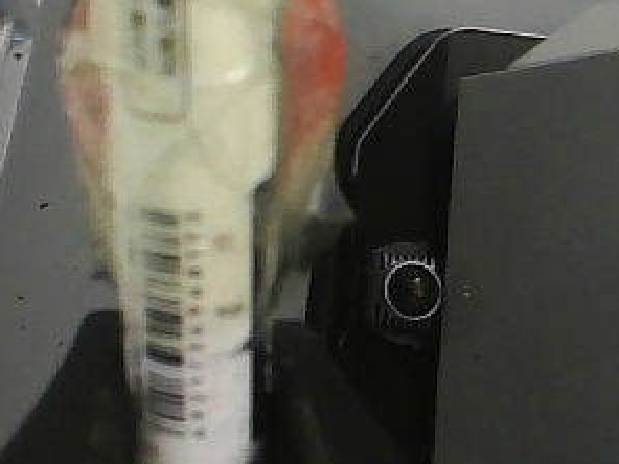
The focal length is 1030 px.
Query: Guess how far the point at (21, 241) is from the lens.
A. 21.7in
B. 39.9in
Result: B
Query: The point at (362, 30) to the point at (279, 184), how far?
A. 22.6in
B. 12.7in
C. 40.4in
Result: C
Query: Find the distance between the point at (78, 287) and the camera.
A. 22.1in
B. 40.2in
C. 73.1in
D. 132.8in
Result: B
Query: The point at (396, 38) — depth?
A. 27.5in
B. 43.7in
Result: B
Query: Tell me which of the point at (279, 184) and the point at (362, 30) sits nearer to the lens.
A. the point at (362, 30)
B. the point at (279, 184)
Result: B
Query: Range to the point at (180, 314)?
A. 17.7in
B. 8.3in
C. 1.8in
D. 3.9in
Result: D
